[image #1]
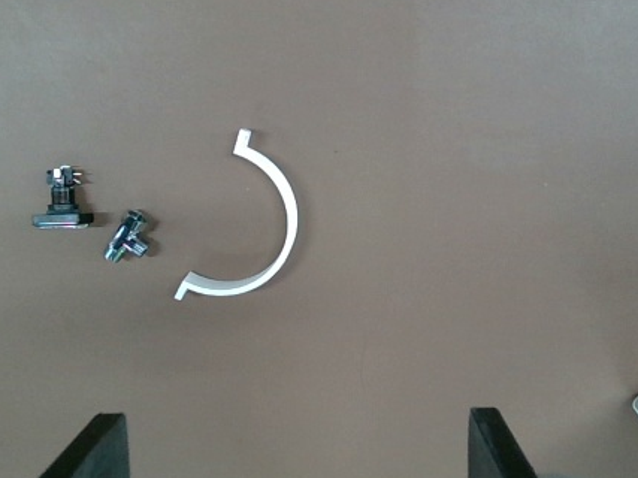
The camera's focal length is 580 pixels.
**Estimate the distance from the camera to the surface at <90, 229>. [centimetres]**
about 62.7 centimeters

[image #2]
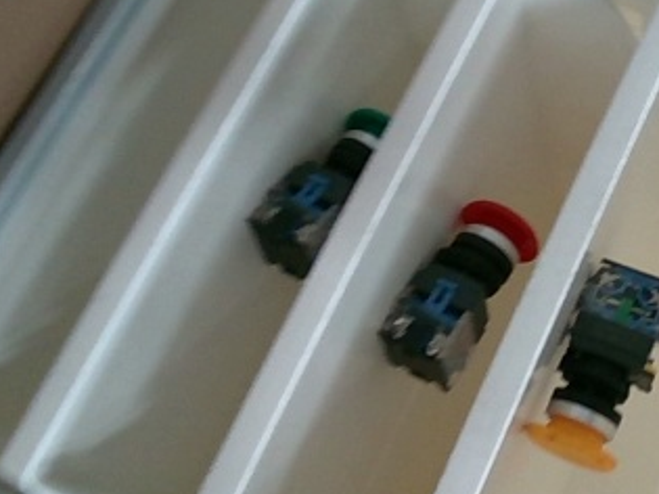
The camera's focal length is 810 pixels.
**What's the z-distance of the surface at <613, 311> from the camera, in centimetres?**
about 32.0 centimeters

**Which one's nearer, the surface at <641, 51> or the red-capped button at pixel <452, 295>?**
the surface at <641, 51>

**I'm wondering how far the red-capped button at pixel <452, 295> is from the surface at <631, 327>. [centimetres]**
about 7.5 centimeters

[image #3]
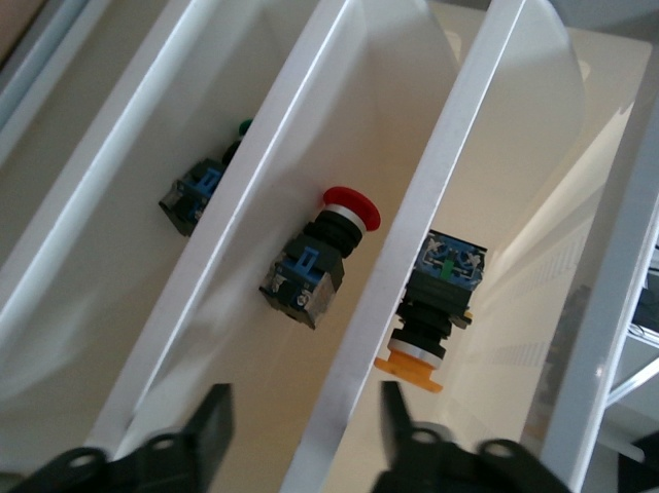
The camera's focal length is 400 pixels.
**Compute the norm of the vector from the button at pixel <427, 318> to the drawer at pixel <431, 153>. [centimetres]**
about 10.3 centimeters

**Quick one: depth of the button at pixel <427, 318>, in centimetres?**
about 21.4 centimeters

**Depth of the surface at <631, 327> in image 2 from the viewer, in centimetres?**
about 31.5 centimeters

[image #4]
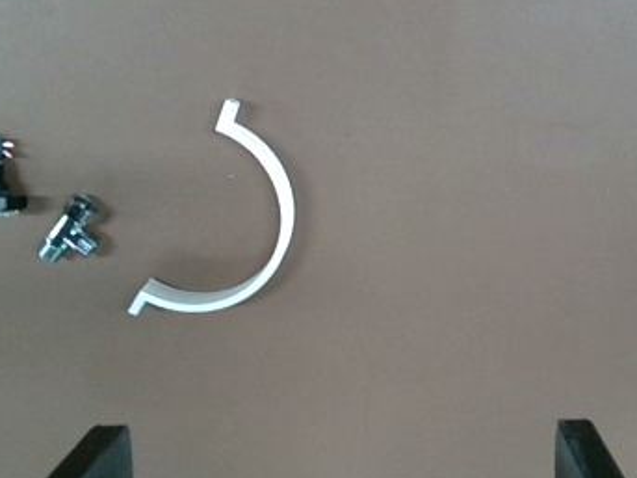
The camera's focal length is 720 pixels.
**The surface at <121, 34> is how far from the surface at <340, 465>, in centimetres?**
about 40.7 centimeters

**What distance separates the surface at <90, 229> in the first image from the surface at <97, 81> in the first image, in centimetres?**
about 15.6 centimeters

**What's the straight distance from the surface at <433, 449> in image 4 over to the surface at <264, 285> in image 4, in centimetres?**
about 20.6 centimeters

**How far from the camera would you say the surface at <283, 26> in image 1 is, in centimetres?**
about 56.2 centimeters

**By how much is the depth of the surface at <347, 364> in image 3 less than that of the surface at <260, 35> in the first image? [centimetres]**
43.7 centimeters

